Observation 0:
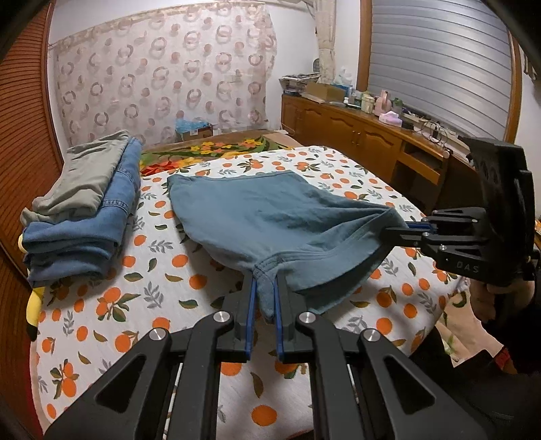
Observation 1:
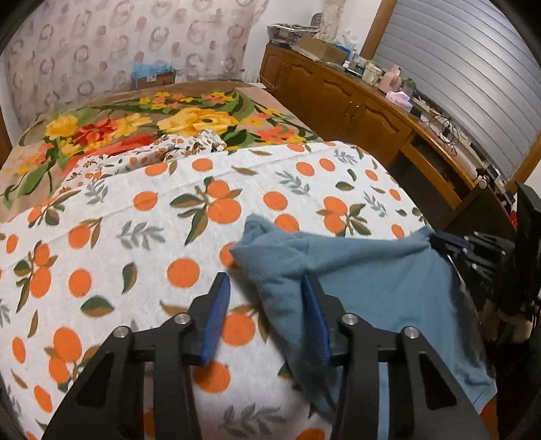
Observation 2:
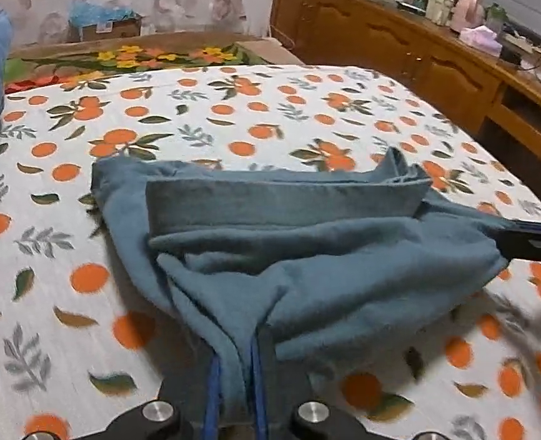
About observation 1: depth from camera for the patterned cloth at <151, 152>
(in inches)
16.0
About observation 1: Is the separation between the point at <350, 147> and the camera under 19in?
yes
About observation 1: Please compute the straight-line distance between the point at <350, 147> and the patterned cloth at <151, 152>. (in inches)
15.9
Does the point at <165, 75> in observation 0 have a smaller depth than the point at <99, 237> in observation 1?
no
